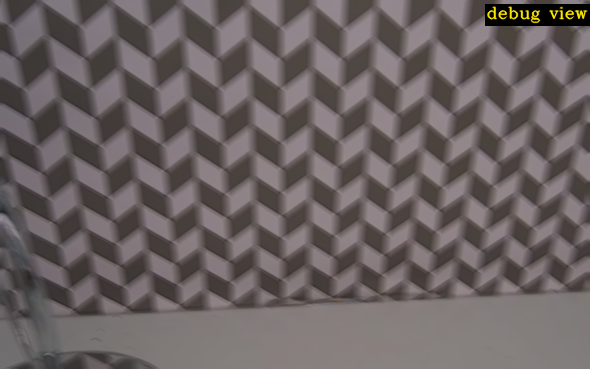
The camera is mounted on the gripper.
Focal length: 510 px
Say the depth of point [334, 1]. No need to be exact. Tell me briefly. Point [334, 1] is at a depth of 438 mm.
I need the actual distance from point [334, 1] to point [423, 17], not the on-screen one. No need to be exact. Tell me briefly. The distance of point [334, 1] from point [423, 17] is about 74 mm.
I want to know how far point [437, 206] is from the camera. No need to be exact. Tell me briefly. Point [437, 206] lies at roughly 498 mm from the camera.
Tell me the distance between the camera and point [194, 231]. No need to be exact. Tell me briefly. By my estimate, point [194, 231] is 464 mm from the camera.
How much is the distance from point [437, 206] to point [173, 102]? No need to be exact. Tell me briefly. Point [437, 206] and point [173, 102] are 256 mm apart.
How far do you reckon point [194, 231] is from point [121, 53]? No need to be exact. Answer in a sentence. The vector from point [194, 231] to point [121, 53] has a length of 148 mm.
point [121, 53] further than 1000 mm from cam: No.
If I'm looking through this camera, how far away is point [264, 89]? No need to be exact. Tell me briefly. By my estimate, point [264, 89] is 448 mm from the camera.
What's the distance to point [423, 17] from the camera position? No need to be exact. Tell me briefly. The distance from the camera to point [423, 17] is 452 mm.
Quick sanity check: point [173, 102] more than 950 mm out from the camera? No.
